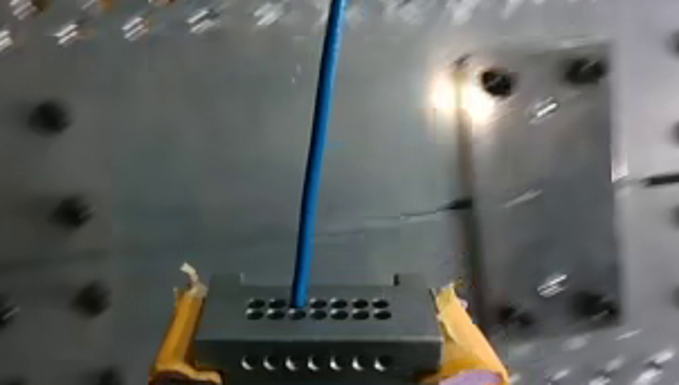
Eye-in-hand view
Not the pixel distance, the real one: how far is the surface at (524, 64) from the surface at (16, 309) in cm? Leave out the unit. 18.1
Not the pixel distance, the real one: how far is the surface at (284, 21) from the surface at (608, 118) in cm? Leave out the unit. 11.0
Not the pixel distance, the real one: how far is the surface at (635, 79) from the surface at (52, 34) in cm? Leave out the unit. 18.6
